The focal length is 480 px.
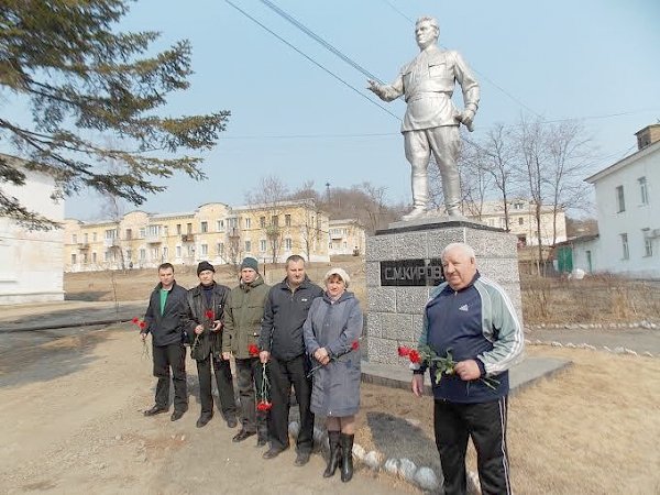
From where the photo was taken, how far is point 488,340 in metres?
2.57

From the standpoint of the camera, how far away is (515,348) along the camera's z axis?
2.50 metres

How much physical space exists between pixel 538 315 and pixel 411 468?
29.0ft

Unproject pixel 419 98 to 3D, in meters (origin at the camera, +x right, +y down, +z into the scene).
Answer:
(1.12, -1.87, 5.98)

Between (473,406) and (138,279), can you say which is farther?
(138,279)

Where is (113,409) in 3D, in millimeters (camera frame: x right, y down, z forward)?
(-2616, 1964, 5781)

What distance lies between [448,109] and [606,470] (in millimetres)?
4199

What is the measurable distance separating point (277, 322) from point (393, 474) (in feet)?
4.82

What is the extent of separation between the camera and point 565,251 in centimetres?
3266

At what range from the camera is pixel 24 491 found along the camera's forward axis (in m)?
3.71

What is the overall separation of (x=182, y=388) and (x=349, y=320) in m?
2.69

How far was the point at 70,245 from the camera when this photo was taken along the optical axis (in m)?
69.2

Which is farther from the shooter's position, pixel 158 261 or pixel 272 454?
pixel 158 261

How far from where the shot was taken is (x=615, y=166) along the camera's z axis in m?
26.5

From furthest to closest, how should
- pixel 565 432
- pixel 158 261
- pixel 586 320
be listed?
1. pixel 158 261
2. pixel 586 320
3. pixel 565 432

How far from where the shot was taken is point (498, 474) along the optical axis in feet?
8.39

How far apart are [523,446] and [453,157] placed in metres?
3.55

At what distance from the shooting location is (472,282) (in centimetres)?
267

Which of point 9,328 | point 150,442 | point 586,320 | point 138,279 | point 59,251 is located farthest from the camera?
point 138,279

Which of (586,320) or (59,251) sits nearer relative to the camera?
(586,320)

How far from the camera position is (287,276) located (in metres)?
4.13

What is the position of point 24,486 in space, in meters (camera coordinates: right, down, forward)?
(-2.42, 1.90, 3.79)

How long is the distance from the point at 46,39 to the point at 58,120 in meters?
2.10
